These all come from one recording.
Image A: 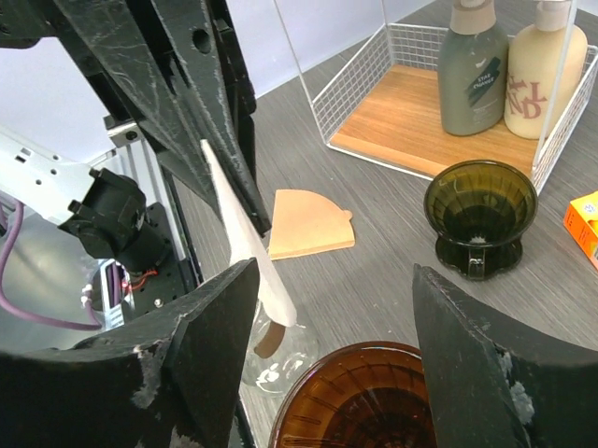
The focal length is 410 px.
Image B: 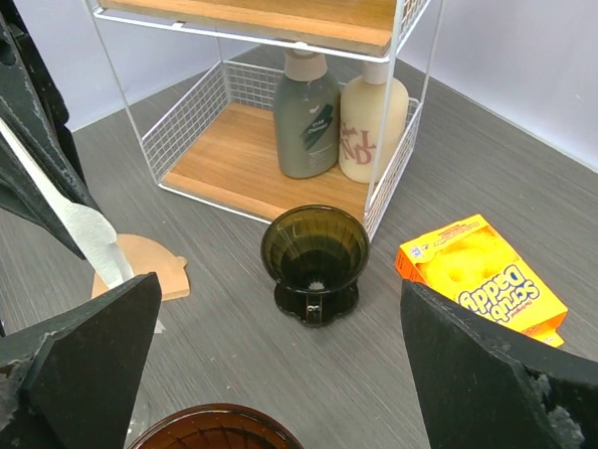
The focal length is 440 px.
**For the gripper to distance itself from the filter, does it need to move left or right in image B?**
Right

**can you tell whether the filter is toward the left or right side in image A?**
Right

